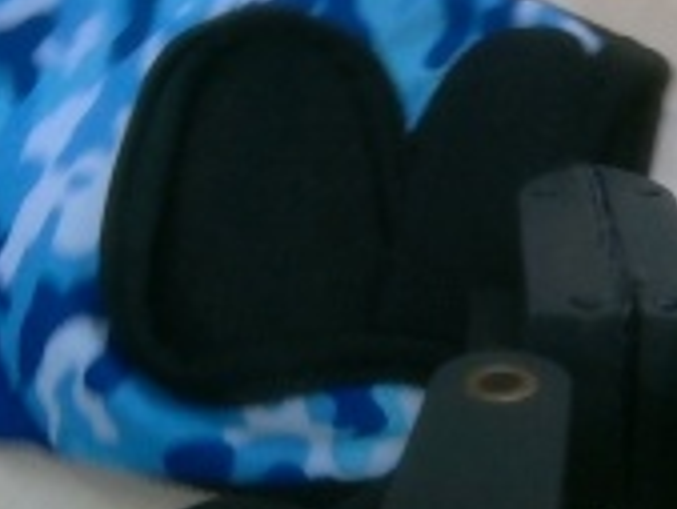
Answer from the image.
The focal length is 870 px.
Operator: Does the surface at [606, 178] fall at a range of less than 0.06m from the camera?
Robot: no
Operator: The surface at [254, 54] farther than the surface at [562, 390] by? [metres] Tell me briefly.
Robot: Around 0.061m deeper.
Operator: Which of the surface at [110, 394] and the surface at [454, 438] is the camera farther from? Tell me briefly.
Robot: Probably the surface at [110, 394].
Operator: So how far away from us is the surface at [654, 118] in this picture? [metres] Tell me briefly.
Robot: Maybe 0.130m.
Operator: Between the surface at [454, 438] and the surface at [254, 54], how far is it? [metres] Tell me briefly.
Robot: Best guess: 0.080m.
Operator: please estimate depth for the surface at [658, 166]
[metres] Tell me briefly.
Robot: Roughly 0.126m.
